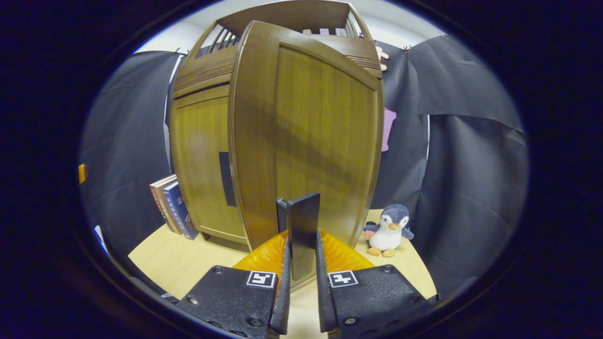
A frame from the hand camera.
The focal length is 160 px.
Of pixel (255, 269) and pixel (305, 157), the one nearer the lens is pixel (255, 269).
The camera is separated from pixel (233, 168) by 12.0 centimetres.
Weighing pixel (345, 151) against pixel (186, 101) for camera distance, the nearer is pixel (345, 151).
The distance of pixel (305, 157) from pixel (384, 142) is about 83.2 centimetres.
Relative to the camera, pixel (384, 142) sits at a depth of 80.8 centimetres.
